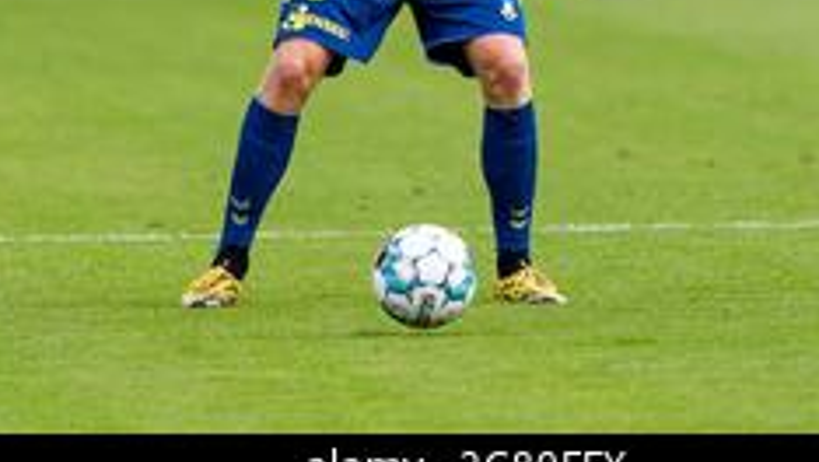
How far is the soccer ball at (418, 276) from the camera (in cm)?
1092.6
